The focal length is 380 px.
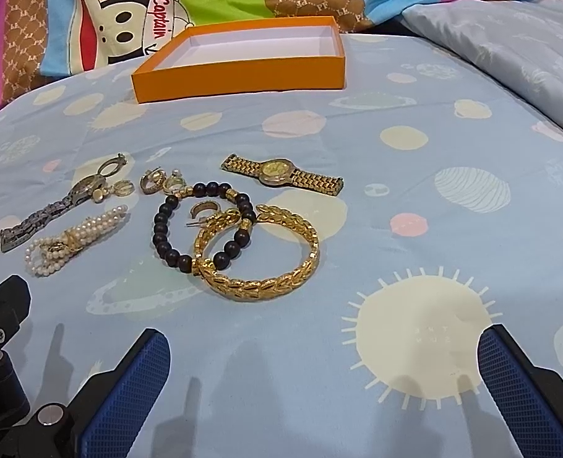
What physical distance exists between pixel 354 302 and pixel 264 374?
0.165 ft

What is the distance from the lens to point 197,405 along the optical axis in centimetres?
13.4

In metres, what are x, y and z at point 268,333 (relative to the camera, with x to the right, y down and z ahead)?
(-0.006, 0.043, 0.156)

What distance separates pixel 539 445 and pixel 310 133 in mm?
247

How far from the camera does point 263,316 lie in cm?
16.2

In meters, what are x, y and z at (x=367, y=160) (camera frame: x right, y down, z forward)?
(0.056, -0.045, 0.243)

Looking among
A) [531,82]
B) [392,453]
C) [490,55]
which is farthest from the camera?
[490,55]

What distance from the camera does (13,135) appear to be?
356 mm

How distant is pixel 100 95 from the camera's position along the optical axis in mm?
395

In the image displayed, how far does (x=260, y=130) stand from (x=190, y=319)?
0.166m

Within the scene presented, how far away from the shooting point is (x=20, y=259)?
20.6 centimetres

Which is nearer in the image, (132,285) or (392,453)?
(392,453)

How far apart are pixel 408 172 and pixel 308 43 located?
30.5 centimetres

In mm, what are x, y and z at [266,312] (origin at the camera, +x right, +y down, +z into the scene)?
(-7, 36, 164)

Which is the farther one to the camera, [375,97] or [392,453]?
[375,97]

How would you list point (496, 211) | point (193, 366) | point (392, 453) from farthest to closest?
point (496, 211)
point (193, 366)
point (392, 453)

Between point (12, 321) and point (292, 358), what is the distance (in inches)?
4.42

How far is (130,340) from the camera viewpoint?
0.157m

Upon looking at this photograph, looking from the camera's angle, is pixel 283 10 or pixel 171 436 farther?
pixel 283 10

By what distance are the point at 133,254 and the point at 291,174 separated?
0.339 feet

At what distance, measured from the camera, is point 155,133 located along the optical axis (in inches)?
11.76

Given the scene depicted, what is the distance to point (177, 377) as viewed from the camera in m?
0.144

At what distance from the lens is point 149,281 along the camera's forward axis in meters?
0.183
